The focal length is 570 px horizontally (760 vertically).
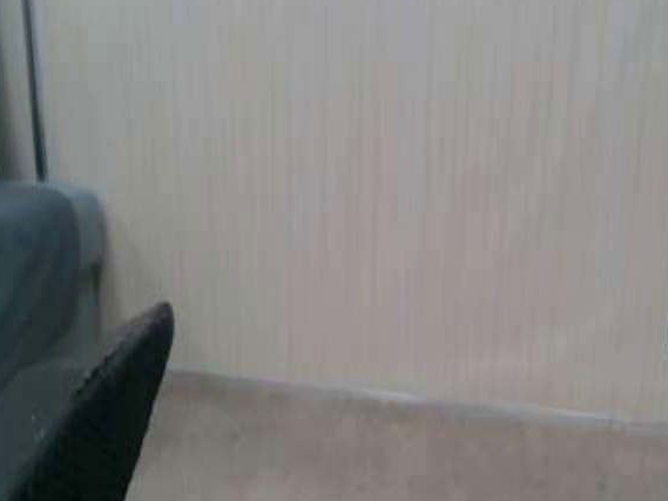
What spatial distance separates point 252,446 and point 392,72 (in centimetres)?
56.2

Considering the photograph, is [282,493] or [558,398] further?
[558,398]

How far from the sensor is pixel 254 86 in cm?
110.6

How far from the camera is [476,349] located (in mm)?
1115

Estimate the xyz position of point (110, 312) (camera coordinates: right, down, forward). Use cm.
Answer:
(-47.7, 10.2, 125.4)

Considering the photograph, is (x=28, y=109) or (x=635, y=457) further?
(x=28, y=109)

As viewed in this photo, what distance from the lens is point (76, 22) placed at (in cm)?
115.3

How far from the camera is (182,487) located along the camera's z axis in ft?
2.904

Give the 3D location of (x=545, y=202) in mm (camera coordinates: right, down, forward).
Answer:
(393, -66, 1039)

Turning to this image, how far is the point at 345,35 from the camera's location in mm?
1057

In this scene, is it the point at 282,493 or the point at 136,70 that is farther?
the point at 136,70

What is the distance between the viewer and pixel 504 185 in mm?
1049

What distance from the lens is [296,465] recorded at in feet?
3.097

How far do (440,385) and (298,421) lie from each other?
295 millimetres

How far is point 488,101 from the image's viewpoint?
1027 mm

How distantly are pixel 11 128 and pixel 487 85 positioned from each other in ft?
3.136

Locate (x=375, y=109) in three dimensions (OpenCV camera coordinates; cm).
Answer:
(7.8, -19.4, 107.0)

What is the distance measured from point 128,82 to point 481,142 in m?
0.687

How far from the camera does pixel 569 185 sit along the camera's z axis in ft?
3.364

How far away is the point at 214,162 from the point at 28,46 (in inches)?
16.00

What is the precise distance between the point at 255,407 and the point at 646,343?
2.497 ft
